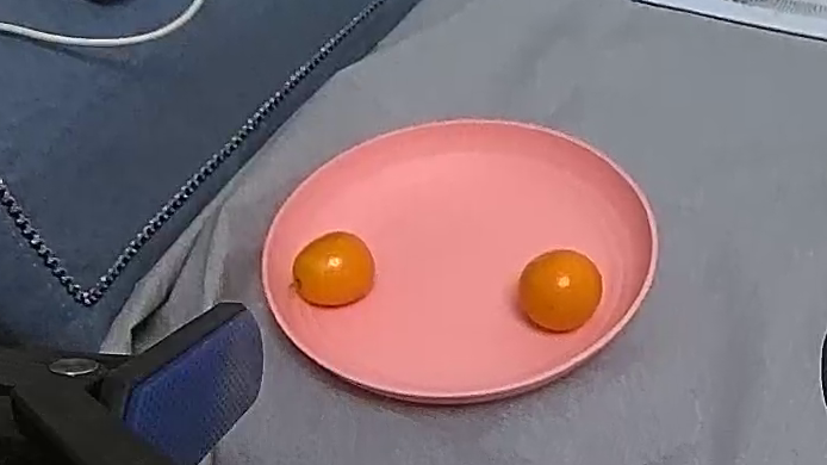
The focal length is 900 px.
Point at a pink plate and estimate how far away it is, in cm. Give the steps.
Location: (448, 204)
Edge pixels: (262, 261), (654, 261)
Apparent span = 654 − 262 = 392 px
Actual span ≈ 19.8 cm
Distance from the camera = focal length × actual span ÷ apparent span = 900 × 19.8 ÷ 392 = 45.5 cm
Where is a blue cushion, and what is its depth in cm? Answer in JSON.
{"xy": [45, 166], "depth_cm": 36.7}
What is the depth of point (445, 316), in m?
0.429
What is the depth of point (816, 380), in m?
0.391
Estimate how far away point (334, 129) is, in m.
0.527
